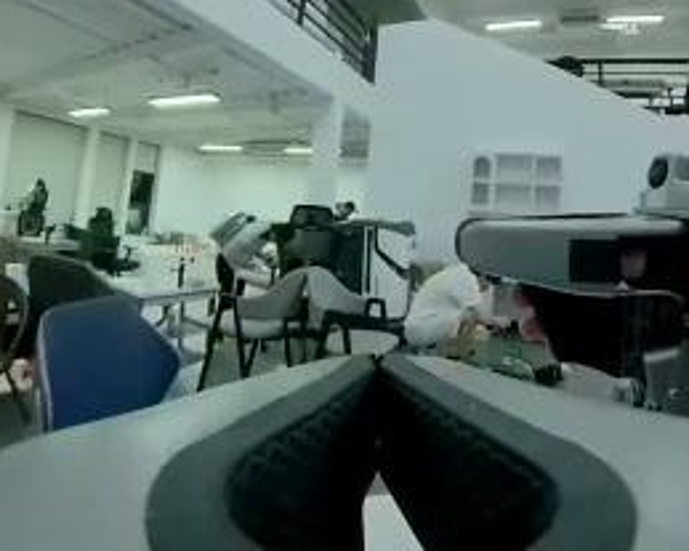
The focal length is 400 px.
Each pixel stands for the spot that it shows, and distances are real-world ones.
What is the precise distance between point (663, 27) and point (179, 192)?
39.034 feet

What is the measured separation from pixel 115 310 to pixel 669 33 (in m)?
11.797

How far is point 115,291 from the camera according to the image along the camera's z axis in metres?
1.675

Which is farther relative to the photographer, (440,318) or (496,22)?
(496,22)

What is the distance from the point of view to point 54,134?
6.143 metres

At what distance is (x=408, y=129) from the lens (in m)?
4.885

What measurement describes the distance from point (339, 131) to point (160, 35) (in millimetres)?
2292

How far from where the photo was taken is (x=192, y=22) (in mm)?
2684

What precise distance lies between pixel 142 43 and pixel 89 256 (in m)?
3.652

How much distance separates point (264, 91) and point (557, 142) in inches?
155.16

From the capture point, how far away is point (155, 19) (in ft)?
10.181

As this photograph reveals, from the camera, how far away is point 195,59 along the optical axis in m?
4.049

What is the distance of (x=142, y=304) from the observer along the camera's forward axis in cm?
276.5

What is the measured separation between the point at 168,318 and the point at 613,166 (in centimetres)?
484.1

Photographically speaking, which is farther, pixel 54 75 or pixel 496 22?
pixel 496 22

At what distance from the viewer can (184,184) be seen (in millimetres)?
7421

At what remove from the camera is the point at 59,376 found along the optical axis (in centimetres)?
89.9

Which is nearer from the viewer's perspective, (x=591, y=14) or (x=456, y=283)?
(x=456, y=283)

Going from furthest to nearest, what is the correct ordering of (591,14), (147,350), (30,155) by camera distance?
(591,14) > (30,155) > (147,350)

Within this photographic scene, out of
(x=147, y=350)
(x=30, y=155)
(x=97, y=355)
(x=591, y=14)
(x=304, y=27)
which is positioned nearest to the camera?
(x=97, y=355)

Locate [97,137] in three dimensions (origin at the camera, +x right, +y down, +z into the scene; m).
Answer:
(-4.573, -2.265, 6.425)

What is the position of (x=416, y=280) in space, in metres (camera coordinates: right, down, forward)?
(0.757, 0.071, 4.281)

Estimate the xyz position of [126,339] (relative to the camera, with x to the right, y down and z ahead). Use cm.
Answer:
(-63.2, 20.9, 114.4)
